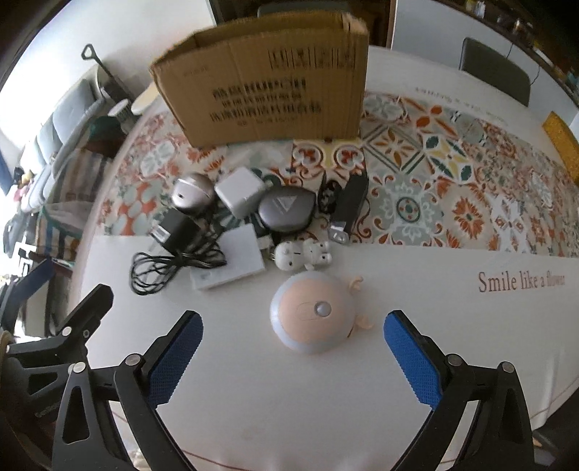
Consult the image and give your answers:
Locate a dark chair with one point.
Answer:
(496, 71)

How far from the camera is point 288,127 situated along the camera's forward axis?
25.3cm

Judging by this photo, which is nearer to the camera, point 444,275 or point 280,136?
point 444,275

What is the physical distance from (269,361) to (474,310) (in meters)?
0.224

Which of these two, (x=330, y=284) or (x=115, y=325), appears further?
(x=115, y=325)

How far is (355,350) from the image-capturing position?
0.185 meters

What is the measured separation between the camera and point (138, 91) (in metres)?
1.188

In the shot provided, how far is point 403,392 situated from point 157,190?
0.394m

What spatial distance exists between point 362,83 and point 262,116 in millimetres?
125

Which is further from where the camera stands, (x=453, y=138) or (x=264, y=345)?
(x=453, y=138)

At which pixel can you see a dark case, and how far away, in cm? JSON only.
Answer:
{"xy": [287, 210], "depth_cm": 20.7}

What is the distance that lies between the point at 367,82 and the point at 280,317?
428 millimetres

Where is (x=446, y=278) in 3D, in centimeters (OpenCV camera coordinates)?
(16.2, 3.0, 19.5)

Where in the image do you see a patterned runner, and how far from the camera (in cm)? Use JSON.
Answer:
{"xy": [434, 180], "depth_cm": 23.4}

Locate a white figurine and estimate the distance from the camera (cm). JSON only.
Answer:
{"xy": [302, 253], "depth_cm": 19.8}

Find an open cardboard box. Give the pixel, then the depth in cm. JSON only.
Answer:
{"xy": [267, 90], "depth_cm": 19.8}

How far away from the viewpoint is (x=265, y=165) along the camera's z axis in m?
0.262

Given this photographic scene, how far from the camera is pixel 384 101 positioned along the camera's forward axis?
29.4cm

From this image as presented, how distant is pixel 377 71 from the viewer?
13.19 inches

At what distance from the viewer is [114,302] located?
0.223m

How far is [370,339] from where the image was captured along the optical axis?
186 mm

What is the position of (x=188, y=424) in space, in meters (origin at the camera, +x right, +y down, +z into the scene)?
(-0.115, 0.192, 0.169)

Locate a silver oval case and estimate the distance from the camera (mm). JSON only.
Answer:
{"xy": [191, 193], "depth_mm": 227}
